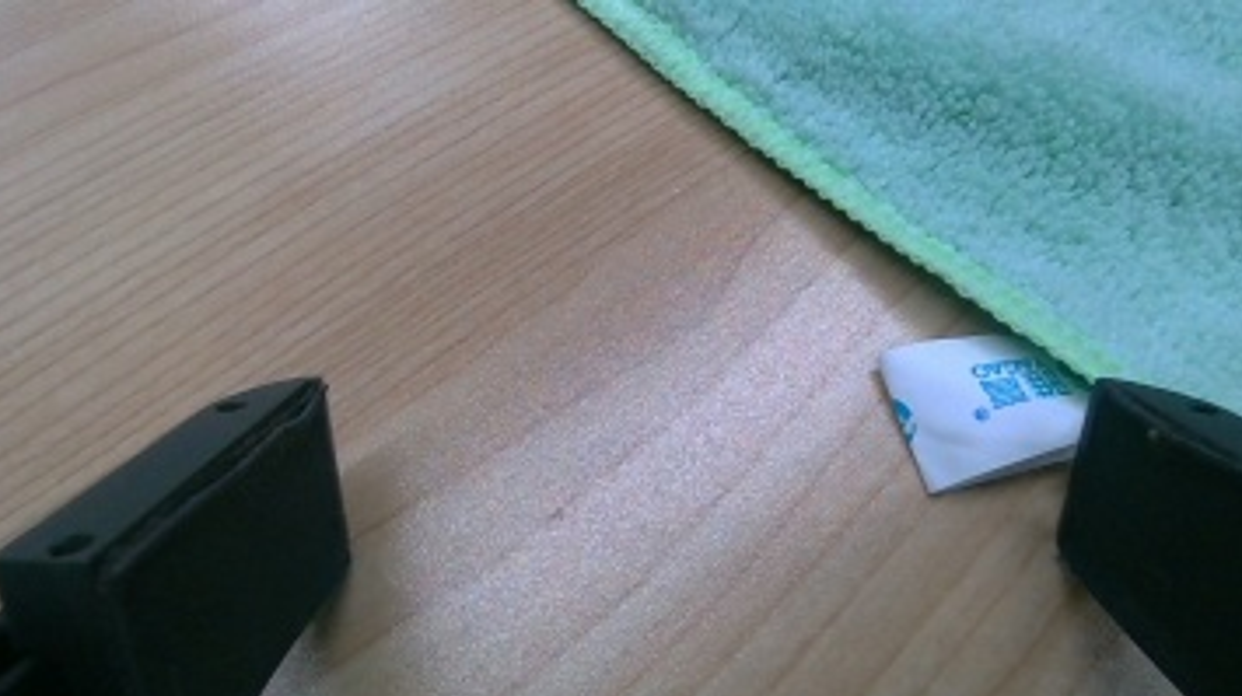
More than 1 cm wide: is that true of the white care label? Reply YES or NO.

YES

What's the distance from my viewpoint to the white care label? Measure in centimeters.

10.3

